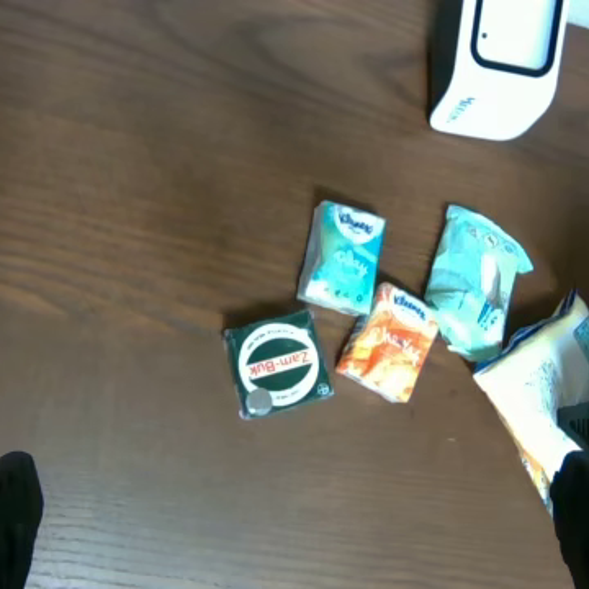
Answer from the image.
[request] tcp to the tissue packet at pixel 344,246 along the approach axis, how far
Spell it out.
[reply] Twenty-nine centimetres.
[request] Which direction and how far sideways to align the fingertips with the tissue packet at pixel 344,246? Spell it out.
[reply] Four centimetres right.
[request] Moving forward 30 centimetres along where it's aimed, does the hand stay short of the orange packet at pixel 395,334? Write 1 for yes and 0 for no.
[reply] 0
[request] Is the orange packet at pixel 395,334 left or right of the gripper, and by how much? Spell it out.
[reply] Seven centimetres right.
